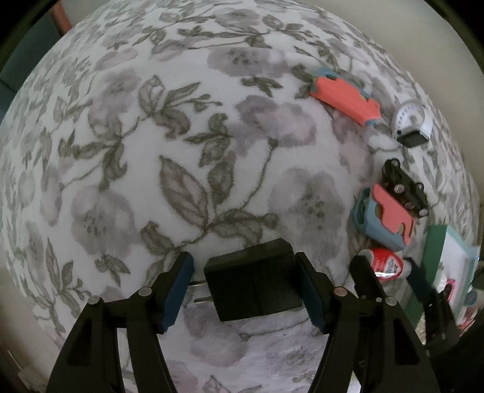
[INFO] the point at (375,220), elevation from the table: 18 mm
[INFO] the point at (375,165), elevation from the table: 0 mm
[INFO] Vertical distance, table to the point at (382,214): 18 mm
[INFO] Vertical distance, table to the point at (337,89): 18 mm
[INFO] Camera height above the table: 123 mm
